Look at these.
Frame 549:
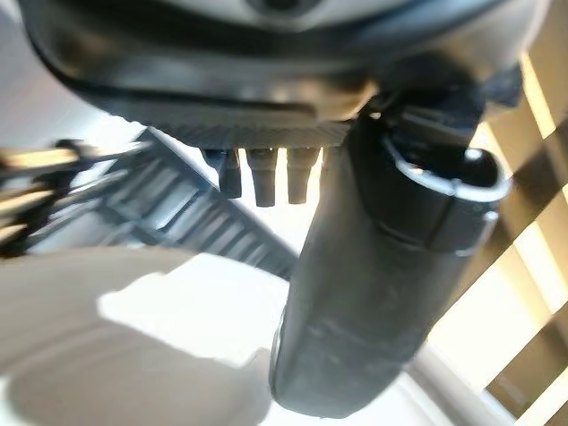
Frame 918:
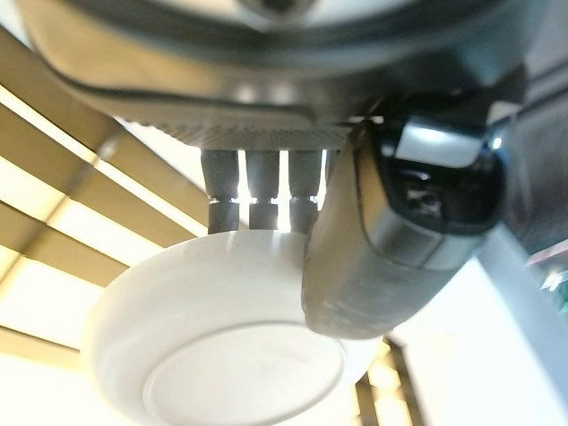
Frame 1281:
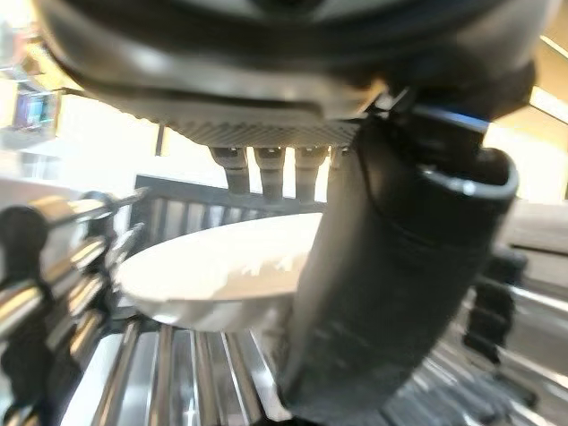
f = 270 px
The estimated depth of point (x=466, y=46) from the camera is 4.4 centimeters.
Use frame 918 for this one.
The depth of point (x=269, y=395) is 11.9 centimeters.
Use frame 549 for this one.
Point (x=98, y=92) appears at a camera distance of 5.9 centimeters.
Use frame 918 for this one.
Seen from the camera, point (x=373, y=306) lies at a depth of 6.6 centimeters.
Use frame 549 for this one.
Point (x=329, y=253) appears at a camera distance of 6.0 centimeters.
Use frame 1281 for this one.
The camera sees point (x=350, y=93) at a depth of 5.5 centimeters.
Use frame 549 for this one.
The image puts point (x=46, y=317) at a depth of 9.2 centimeters.
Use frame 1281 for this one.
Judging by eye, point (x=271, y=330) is 9.1 centimeters from the camera.
